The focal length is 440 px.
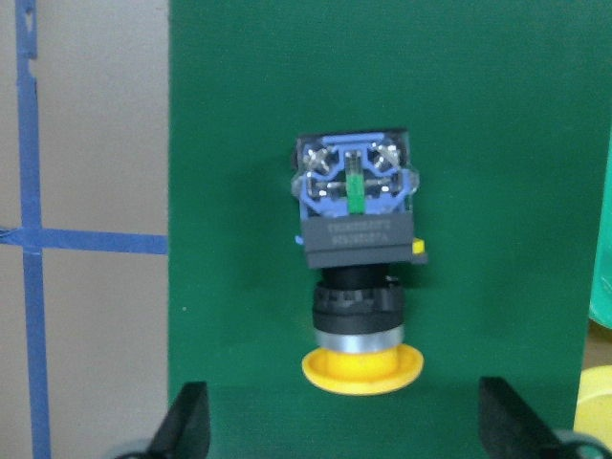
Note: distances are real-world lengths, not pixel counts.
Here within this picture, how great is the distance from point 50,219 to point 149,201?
5.2cm

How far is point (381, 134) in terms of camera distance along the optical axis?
0.446ft

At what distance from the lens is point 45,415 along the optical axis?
9.44 inches

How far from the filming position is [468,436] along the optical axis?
164 mm

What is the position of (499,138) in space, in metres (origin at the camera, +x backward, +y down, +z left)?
(-0.149, -0.031, -0.064)

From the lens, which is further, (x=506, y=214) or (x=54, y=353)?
(x=54, y=353)

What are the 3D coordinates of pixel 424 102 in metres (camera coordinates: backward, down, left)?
(-0.148, -0.042, -0.039)

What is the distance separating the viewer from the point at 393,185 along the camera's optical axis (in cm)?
13.2

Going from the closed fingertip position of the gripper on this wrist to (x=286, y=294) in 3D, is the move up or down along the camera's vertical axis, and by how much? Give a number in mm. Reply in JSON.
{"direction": "up", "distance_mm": 35}

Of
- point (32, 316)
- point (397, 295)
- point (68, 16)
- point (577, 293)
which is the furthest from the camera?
point (32, 316)

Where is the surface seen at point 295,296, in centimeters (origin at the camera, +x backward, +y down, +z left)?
(-15.7, 2.4, 0.5)

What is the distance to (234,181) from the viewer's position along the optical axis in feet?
0.496

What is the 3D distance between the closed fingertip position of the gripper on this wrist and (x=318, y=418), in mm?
14

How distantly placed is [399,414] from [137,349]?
5.61 inches

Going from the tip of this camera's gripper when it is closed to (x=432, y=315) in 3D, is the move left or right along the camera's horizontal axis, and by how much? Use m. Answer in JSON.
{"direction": "right", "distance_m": 0.032}

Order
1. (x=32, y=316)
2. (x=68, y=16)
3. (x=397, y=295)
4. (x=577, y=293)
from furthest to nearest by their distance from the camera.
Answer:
(x=32, y=316), (x=68, y=16), (x=577, y=293), (x=397, y=295)

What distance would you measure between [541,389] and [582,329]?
0.086 ft

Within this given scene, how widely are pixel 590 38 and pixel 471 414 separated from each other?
0.444 ft

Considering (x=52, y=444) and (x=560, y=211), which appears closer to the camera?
(x=560, y=211)

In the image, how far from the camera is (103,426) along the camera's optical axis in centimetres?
24.0

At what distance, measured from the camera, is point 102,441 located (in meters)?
0.241

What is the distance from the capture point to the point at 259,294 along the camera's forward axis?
0.157 meters

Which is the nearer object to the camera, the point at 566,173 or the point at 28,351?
the point at 566,173

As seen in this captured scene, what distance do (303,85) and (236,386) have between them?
0.108 m

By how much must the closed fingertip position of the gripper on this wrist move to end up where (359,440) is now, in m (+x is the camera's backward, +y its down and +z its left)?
(-0.004, 0.020, -0.007)

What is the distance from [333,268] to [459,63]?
80 mm

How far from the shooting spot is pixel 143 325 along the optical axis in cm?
23.2
